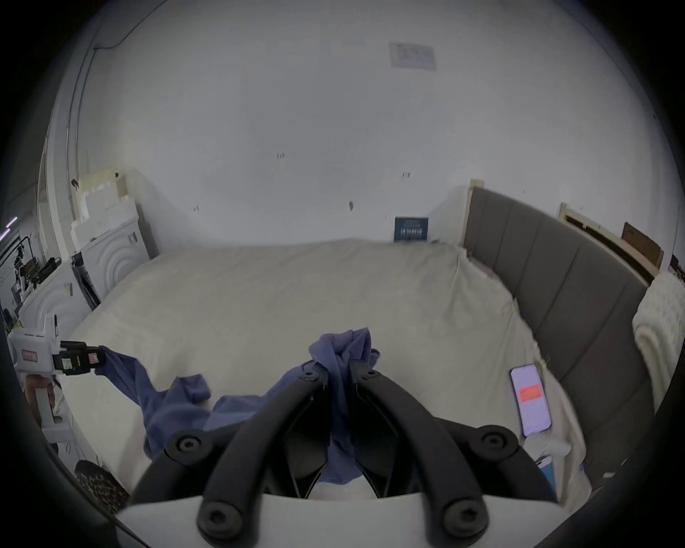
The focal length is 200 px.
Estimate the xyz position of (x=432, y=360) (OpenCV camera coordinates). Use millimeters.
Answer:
(197, 189, 391)

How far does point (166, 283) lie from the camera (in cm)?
73.2

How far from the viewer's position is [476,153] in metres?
0.749

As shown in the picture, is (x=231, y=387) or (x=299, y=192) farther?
(x=299, y=192)

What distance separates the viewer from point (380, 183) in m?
0.903

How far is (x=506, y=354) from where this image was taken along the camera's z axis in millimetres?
353

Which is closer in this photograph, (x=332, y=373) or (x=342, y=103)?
(x=332, y=373)

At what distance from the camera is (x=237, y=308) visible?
0.585m

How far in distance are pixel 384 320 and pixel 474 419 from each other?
32.6 cm

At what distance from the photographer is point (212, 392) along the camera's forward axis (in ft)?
1.107

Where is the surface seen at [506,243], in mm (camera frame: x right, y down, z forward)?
(553, -107, 538)

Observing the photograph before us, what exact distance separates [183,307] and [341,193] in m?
0.850

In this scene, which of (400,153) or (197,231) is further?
(197,231)

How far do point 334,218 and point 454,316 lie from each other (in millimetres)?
746

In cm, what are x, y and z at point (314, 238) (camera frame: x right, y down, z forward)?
(-15.4, -19.5, 107.6)

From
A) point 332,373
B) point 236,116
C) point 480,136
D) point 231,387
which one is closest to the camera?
point 332,373

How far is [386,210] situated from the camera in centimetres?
96.8

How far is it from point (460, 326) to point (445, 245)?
546 mm

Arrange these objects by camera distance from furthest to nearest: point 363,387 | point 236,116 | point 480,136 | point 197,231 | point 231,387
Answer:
1. point 197,231
2. point 236,116
3. point 480,136
4. point 231,387
5. point 363,387

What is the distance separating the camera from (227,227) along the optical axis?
1.080 meters

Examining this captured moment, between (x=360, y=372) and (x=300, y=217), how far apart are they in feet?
3.362

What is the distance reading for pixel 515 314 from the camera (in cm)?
42.6

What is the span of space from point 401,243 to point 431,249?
0.487ft
